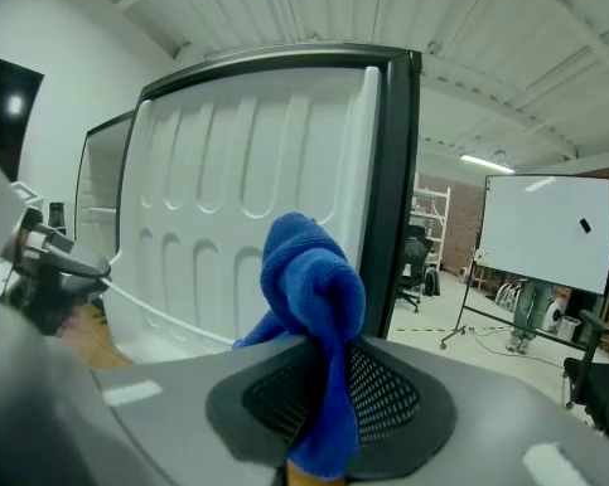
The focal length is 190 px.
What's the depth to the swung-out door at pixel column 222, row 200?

about 203 mm

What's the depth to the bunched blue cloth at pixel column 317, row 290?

about 95 mm

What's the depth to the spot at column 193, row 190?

about 213 mm

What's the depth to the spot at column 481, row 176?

about 2757 mm

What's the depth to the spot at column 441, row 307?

about 2278 mm

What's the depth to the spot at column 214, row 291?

about 218 mm

